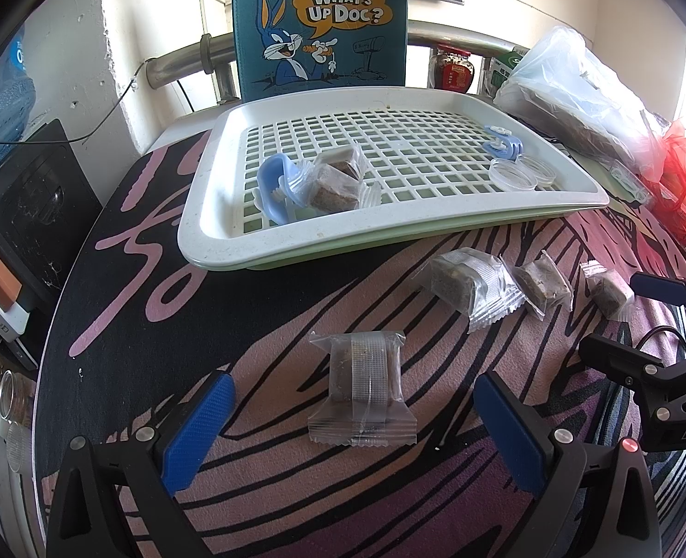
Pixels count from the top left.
Please tell me the depth of the surface at (x=184, y=116) as seen from the camera. Use inches.
Answer:
Roughly 15.7 inches
I want to know how far the surface at (x=266, y=172) is from the camera. Use inches.
Answer:
Roughly 6.0 inches
How far does the camera sit from the surface at (x=402, y=254) in inches?
Answer:
Roughly 6.2 inches
Give me the depth of the surface at (x=464, y=156). Use inches.
Answer:
Roughly 8.5 inches
Looking at this photo, what's the depth of the surface at (x=222, y=97) in inches?
Answer:
Roughly 15.9 inches
For the log: distance between the surface at (x=186, y=120) and the surface at (x=402, y=254) in inches?
Answer:
Roughly 17.9 inches
